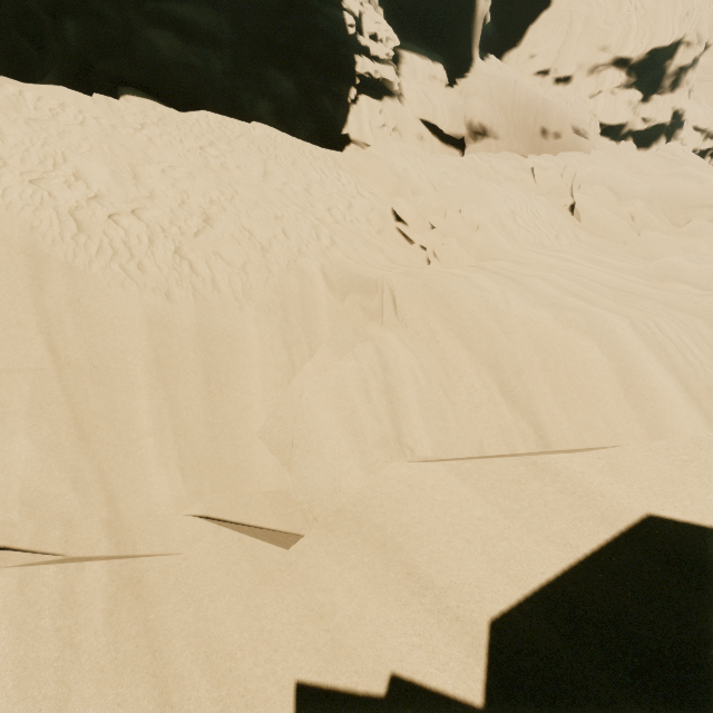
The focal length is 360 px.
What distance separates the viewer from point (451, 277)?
5.54 meters

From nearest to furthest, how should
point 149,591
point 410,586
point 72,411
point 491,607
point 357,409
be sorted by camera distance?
point 491,607 → point 410,586 → point 149,591 → point 357,409 → point 72,411

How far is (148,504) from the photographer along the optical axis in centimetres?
523

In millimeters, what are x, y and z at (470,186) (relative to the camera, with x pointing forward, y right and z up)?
(10570, 3386, 5037)

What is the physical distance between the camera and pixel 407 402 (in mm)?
4422

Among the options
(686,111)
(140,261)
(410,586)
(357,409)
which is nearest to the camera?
(410,586)

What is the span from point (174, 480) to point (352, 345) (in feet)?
11.4

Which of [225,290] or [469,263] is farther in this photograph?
[469,263]

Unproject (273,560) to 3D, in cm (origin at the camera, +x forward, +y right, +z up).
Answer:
(304, -71, -174)

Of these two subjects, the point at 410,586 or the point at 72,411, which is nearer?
the point at 410,586

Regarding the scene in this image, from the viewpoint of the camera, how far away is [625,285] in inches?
285

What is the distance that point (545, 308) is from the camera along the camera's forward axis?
5.32m

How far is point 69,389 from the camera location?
16.8ft

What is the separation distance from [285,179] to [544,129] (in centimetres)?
2744

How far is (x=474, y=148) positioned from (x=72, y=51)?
22259mm

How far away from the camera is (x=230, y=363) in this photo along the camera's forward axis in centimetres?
590

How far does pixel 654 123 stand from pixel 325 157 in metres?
41.8

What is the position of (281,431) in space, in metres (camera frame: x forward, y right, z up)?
(3.92, -0.83, -0.83)

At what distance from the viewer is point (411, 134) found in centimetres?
2212

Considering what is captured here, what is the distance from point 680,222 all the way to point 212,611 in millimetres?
15875

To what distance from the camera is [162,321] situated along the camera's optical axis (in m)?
5.48

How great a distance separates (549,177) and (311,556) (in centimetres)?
1646

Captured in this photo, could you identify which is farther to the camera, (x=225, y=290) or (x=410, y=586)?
(x=225, y=290)
